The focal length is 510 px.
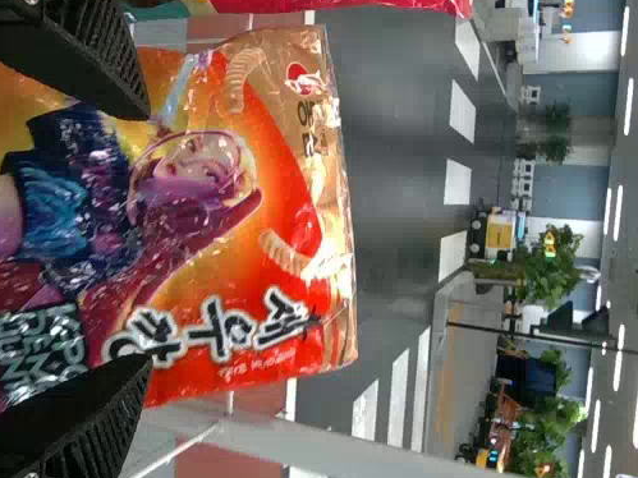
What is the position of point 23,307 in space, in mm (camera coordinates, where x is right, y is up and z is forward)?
(-110, -26, 193)

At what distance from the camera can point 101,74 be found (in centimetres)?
13.3

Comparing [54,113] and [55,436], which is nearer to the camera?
[55,436]

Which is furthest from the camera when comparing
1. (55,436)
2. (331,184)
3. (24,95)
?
(331,184)

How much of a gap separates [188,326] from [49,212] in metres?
0.070

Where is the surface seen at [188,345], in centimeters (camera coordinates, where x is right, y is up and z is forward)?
(-5.5, -4.6, 21.9)

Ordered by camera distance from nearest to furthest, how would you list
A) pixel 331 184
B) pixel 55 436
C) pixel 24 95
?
pixel 55 436 → pixel 24 95 → pixel 331 184

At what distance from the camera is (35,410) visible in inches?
4.92

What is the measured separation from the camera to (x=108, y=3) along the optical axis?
13.3cm

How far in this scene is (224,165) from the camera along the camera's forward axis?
0.208 m

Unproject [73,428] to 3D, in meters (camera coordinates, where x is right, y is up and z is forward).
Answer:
(-0.055, -0.043, 0.117)

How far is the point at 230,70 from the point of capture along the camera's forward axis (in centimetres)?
21.0

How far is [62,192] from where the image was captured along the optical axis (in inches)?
7.43

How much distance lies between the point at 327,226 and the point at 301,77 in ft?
0.224

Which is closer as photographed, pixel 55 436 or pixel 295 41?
pixel 55 436

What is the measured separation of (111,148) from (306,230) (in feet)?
0.280

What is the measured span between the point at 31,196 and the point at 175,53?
0.076 metres

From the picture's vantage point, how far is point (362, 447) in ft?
0.779

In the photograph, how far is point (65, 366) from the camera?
7.96 inches

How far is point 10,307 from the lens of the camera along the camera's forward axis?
0.628 ft

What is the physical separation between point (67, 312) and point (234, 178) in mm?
83

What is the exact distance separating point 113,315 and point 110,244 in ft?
0.095

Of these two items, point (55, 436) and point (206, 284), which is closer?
point (55, 436)
